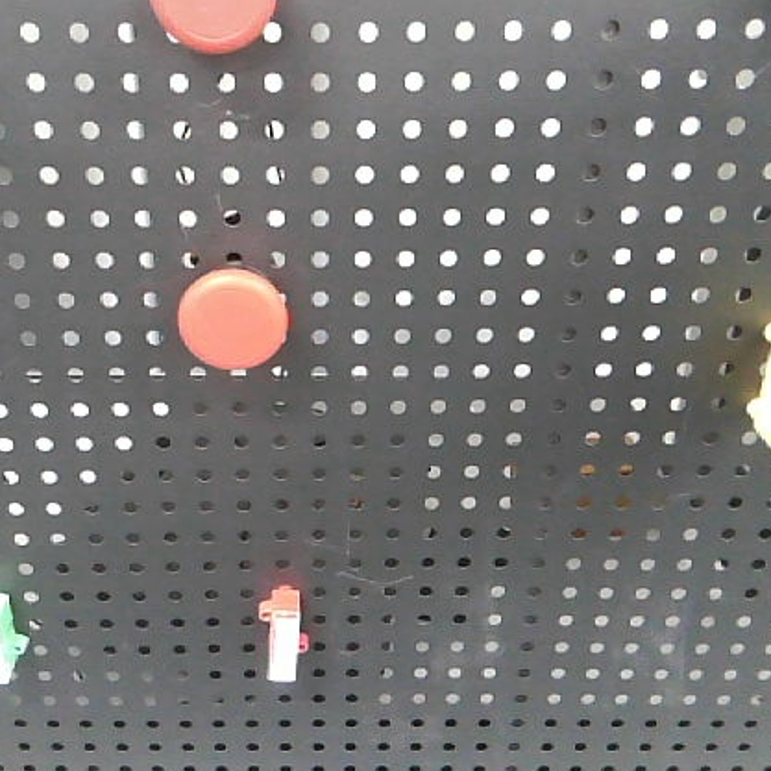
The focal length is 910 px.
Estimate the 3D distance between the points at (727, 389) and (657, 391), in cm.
2.7
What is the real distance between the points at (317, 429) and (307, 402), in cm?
1.3
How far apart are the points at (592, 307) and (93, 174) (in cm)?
19.0
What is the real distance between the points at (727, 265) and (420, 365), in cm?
11.9
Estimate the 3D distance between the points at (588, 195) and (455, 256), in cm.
5.1
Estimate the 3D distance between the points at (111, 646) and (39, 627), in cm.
3.3
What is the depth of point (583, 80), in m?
0.307
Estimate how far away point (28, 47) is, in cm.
30.2
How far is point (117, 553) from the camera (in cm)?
39.1
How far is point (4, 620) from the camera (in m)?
0.393
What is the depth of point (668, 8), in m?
0.298
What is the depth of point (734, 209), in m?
0.327
